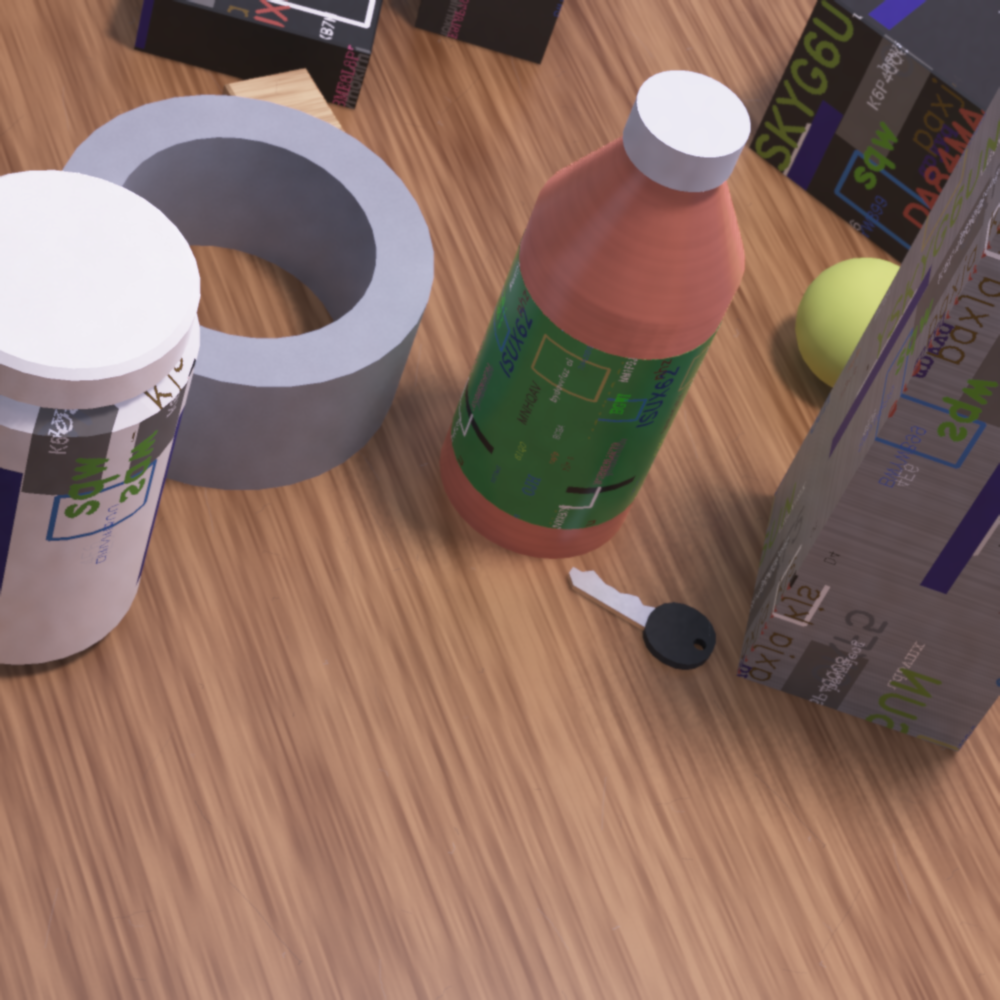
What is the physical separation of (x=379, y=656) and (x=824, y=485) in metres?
0.13

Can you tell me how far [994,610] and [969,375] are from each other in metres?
0.09

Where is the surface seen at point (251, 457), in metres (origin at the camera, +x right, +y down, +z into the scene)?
(-0.070, -0.012, 0.762)

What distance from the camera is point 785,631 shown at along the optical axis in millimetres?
758

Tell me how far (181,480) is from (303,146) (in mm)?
107

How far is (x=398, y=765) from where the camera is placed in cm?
73.2

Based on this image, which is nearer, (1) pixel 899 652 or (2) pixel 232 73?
(1) pixel 899 652

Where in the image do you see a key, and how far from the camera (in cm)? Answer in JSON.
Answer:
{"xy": [657, 623], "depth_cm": 77.9}

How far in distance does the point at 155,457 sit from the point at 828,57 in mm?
308

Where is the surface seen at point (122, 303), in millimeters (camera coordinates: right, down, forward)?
(-90, -47, 640)

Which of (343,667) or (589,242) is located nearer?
(589,242)

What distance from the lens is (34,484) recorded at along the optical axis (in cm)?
65.1

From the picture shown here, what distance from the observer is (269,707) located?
733mm

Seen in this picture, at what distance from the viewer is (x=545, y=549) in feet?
2.57

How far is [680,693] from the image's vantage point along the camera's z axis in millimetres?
770

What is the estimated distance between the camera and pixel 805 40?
872mm

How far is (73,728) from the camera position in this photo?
0.71m

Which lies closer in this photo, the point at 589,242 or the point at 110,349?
the point at 110,349
